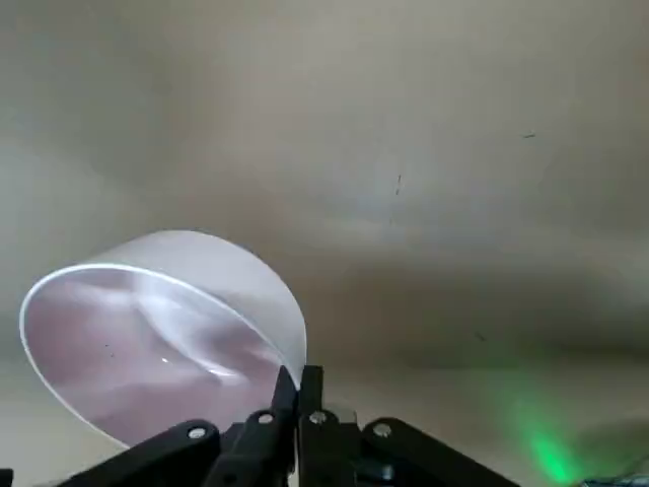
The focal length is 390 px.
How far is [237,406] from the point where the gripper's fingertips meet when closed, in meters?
0.056

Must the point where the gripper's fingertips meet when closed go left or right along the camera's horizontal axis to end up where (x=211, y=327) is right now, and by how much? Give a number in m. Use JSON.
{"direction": "left", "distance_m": 0.047}

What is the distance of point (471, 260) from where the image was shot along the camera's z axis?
347 millimetres

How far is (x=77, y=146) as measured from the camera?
0.250 m

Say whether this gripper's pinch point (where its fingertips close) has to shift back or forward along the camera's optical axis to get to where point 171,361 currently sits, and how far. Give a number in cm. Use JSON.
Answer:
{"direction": "forward", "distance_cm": 3.9}

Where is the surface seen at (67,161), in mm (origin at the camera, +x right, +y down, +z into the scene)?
(-168, -54, 253)

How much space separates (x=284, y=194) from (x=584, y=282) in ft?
1.012

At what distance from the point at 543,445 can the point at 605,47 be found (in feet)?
1.607

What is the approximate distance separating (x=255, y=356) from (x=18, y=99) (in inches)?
8.15

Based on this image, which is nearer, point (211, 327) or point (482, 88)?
point (211, 327)

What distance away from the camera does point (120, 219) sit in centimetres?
27.8

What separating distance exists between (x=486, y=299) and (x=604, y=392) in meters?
0.251

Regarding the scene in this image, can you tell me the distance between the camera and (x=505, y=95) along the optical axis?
27.7cm

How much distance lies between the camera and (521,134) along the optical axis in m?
0.294

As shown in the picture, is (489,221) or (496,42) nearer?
(496,42)

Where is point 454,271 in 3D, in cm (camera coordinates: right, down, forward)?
(11.5, 2.3, 35.1)

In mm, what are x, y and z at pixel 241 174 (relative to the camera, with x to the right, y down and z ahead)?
(-59, -50, 276)

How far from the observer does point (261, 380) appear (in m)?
0.197

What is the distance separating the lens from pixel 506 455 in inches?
20.64

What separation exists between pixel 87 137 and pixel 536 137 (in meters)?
0.317

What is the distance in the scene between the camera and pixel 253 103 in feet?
0.833

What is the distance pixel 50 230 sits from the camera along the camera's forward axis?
274 millimetres

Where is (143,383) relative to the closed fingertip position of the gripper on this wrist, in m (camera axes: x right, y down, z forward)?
(-0.078, 0.011, 0.029)

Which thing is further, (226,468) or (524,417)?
(524,417)

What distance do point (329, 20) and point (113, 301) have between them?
0.198 m

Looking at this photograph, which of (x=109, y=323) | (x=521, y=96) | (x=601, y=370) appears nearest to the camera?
(x=109, y=323)

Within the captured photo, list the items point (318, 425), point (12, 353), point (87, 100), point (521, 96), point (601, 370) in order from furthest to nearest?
1. point (601, 370)
2. point (12, 353)
3. point (521, 96)
4. point (87, 100)
5. point (318, 425)
